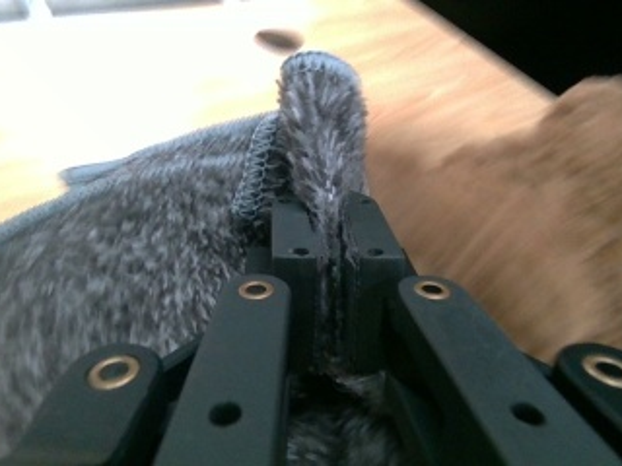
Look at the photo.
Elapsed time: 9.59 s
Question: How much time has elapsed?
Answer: 9.59 seconds

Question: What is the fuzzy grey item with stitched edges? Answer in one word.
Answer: Cloth

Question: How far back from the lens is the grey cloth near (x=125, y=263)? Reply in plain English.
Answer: Seen from the camera, the grey cloth near (x=125, y=263) lies at a depth of 128 millimeters.

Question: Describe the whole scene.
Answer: A black gripper with brass-coloured rings at its joints is pinching a fold of fuzzy grey cloth with a blue-grey stitched edge. The rest of the cloth spreads out to the left over a light wooden surface, which is brightly lit at the upper left. On the right is a blurry, soft-looking brown item, and the top right corner is dark.

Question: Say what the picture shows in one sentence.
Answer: A black robot gripper holds a fold of fuzzy grey cloth above a wooden surface, with something brown and soft-looking beside it.

